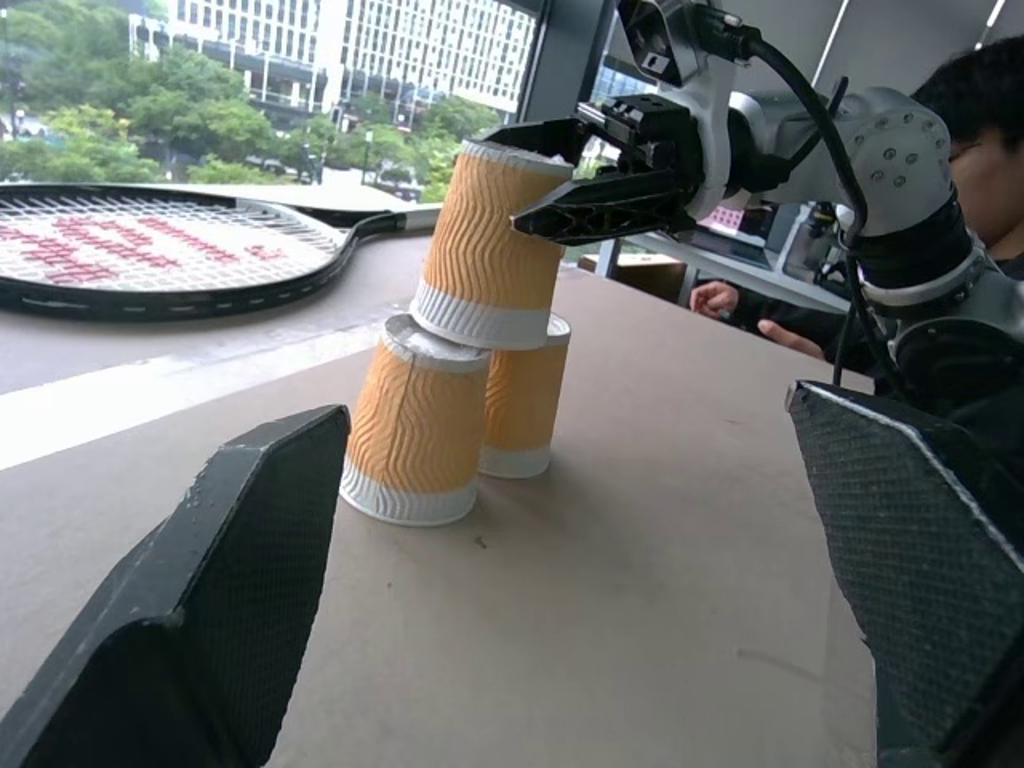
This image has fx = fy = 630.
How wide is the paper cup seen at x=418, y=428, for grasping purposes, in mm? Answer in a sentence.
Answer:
To grasp the paper cup seen at x=418, y=428, the gripper must open about 59 millimeters.
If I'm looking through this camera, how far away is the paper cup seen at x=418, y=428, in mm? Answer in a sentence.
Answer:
From the lens, the paper cup seen at x=418, y=428 is about 288 millimeters away.
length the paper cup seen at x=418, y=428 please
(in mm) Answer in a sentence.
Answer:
The longest side of the paper cup seen at x=418, y=428 is approximately 87 millimeters.
